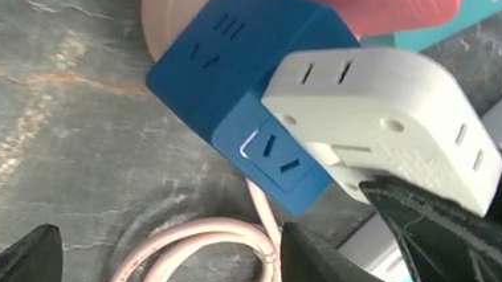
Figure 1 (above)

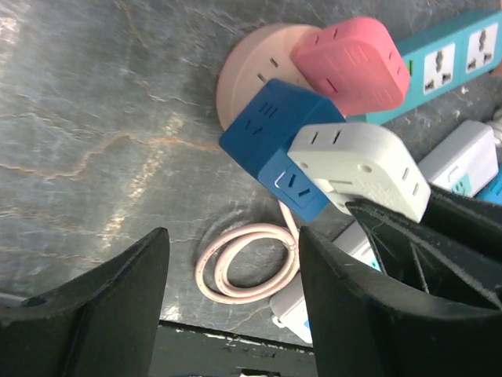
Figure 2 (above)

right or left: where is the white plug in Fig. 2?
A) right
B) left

A

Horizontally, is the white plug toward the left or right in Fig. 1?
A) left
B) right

B

